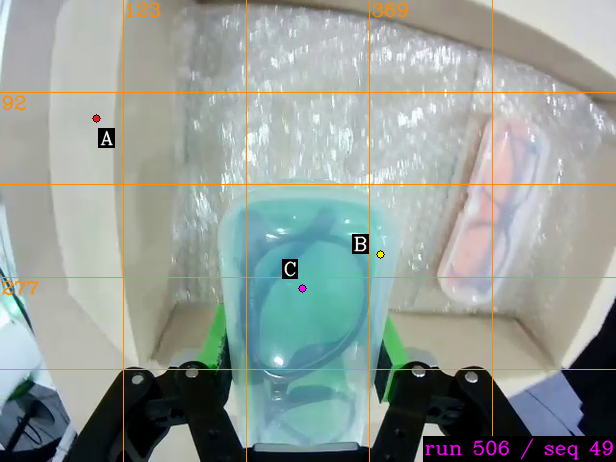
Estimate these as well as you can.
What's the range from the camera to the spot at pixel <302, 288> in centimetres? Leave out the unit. 10.5
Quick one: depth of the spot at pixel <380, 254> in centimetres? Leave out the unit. 10.5
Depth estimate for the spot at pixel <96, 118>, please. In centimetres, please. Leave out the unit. 15.3
